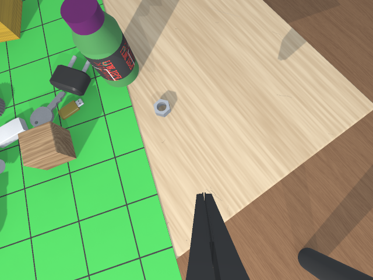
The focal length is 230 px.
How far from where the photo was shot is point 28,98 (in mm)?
264

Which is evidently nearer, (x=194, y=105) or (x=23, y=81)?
(x=194, y=105)

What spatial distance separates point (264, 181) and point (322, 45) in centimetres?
132.9

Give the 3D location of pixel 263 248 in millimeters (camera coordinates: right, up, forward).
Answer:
(342, -482, 1006)

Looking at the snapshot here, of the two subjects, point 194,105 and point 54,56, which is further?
point 54,56

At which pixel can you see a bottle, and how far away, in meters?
(101,41), 0.192 meters

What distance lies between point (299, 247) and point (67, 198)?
106.4cm

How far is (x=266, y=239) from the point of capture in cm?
101.5

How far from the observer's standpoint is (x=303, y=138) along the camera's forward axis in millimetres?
226

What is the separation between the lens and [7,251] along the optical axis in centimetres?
22.2

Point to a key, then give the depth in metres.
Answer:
[46,112], 0.253 metres

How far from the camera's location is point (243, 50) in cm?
25.7

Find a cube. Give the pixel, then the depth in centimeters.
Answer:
[46,146], 21.0 centimeters

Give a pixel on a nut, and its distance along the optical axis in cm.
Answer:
(159, 104), 24.4 cm

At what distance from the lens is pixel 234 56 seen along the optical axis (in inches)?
10.08

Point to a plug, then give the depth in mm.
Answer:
[70,109], 249 mm

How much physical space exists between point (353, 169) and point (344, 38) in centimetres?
70.8

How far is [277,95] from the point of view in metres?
0.24

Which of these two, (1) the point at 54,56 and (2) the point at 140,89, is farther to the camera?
(1) the point at 54,56

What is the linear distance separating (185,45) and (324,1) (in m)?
1.47

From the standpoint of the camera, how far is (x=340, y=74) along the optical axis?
0.786 feet

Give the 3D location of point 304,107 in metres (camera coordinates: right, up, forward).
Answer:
(0.121, 0.033, 0.234)
